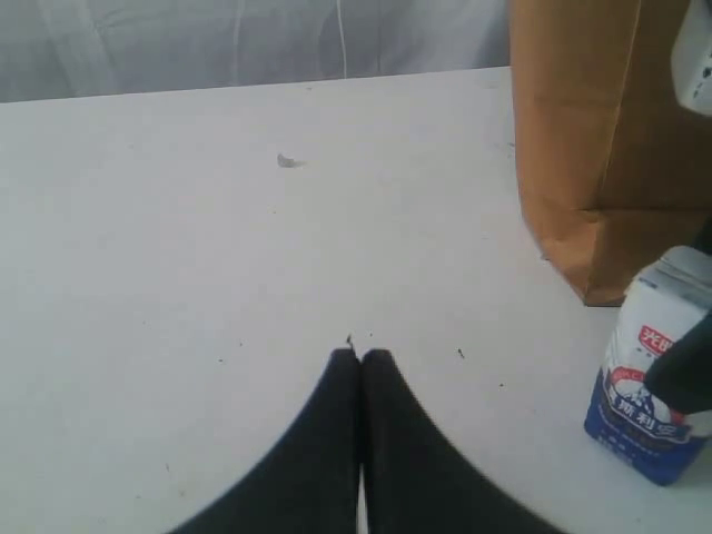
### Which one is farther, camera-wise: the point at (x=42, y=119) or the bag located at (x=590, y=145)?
the point at (x=42, y=119)

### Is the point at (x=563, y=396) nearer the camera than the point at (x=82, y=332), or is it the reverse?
the point at (x=563, y=396)

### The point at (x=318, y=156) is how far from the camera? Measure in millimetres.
551 millimeters

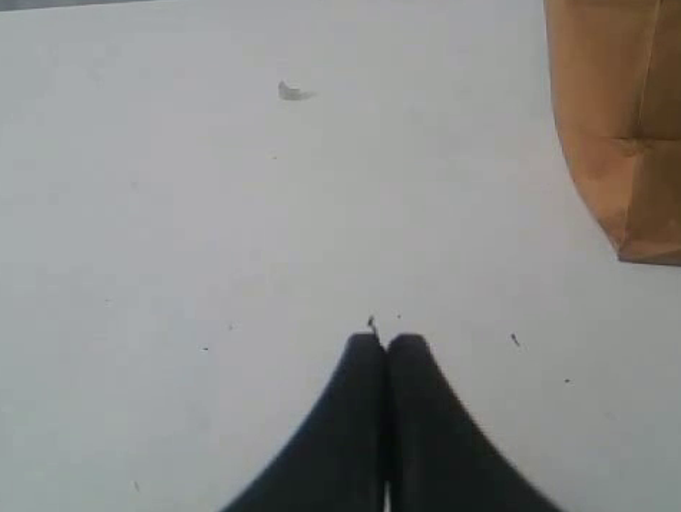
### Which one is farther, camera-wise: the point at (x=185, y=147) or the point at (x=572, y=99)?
the point at (x=185, y=147)

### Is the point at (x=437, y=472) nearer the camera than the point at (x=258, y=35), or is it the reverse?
the point at (x=437, y=472)

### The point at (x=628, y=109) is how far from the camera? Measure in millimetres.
349 millimeters

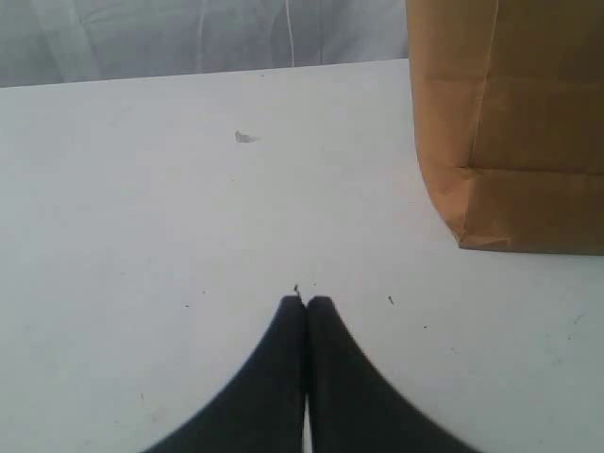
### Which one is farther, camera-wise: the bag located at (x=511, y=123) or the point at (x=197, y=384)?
the bag located at (x=511, y=123)

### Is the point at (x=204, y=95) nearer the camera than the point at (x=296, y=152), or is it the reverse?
the point at (x=296, y=152)

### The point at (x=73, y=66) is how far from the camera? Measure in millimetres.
793 millimeters

